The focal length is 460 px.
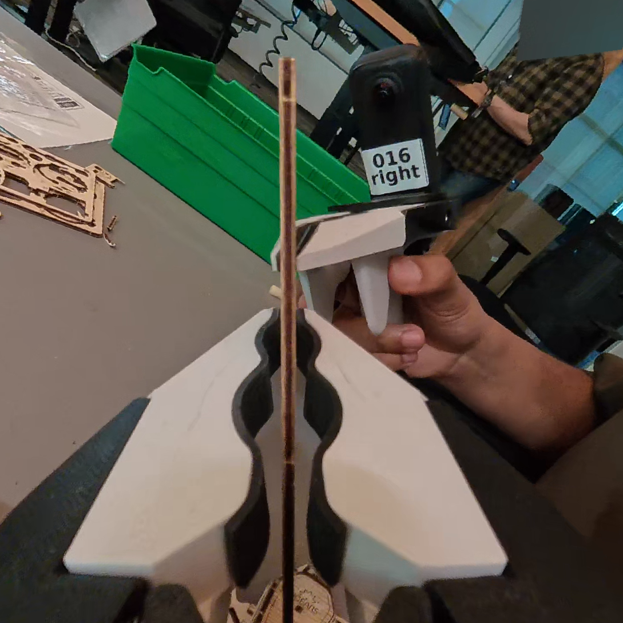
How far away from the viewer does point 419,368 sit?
11.96 inches

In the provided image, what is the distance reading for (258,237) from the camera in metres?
0.509

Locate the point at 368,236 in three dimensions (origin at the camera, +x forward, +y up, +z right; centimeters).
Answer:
(20.0, 3.1, 2.4)

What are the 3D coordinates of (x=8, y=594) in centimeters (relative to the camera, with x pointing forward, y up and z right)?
(5.6, -3.7, -4.0)

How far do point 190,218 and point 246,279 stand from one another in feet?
0.308

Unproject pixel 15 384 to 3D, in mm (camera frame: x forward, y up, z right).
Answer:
(224, -37, -149)

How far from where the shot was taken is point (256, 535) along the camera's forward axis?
68 mm

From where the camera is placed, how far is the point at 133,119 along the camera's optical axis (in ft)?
1.584

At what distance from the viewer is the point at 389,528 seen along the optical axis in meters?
0.067

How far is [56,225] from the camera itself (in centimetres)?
34.4

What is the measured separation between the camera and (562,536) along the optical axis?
6.8 cm

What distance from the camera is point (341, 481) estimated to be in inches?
2.94

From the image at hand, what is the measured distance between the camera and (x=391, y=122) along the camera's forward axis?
29.3 centimetres
